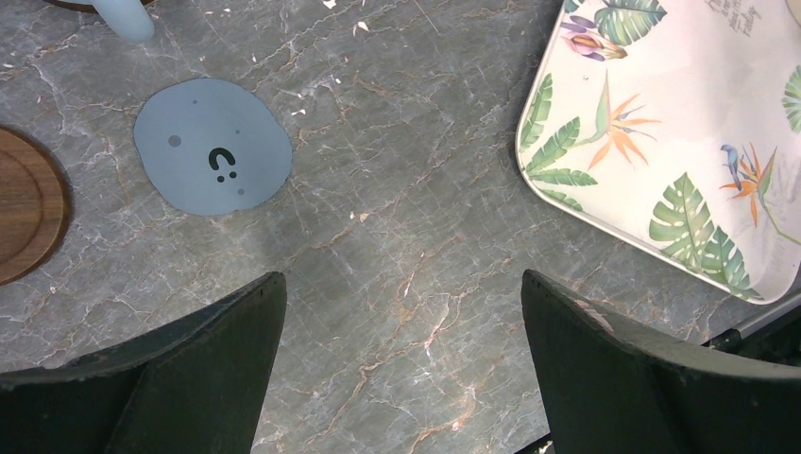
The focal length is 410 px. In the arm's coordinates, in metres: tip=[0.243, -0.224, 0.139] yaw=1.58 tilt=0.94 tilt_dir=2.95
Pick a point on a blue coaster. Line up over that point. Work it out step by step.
Blue coaster: pixel (210, 136)
Going straight down, the gripper lands at: (352, 262)
Gap right in the picture: about -0.087 m
Gap up in the picture: about 0.078 m
Picture right, in the arm's axes = (cos(yaw), sin(yaw)) = (cos(1.58), sin(1.58)) = (-0.009, 1.000)
Picture up, in the arm's axes = (-sin(yaw), cos(yaw)) = (-1.000, -0.009)
Move = gap right * picture right + gap up * picture up = -0.087 * (-0.009, 1.000) + 0.078 * (-1.000, -0.009) = (-0.077, -0.088) m
Goal = tip + move = (0.243, -0.224) + (-0.077, -0.088) = (0.166, -0.312) m
Length of the move = sqrt((-0.077)^2 + (-0.088)^2) = 0.117 m
Lined up already (within 0.02 m)? 0.117 >= 0.02, so no
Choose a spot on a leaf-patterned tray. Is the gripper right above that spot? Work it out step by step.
Leaf-patterned tray: pixel (660, 127)
Going straight down, the gripper lands at: (352, 262)
Gap right in the picture: about 0.254 m
Gap up in the picture: about 0.106 m
Picture right, in the arm's axes = (cos(yaw), sin(yaw)) = (cos(1.58), sin(1.58)) = (-0.009, 1.000)
Picture up, in the arm's axes = (-sin(yaw), cos(yaw)) = (-1.000, -0.009)
Move = gap right * picture right + gap up * picture up = 0.254 * (-0.009, 1.000) + 0.106 * (-1.000, -0.009) = (-0.108, 0.253) m
Goal = tip + move = (0.243, -0.224) + (-0.108, 0.253) = (0.135, 0.029) m
Length of the move = sqrt((-0.108)^2 + 0.253^2) = 0.275 m
Lined up (within 0.02 m)? 0.275 >= 0.02, so no
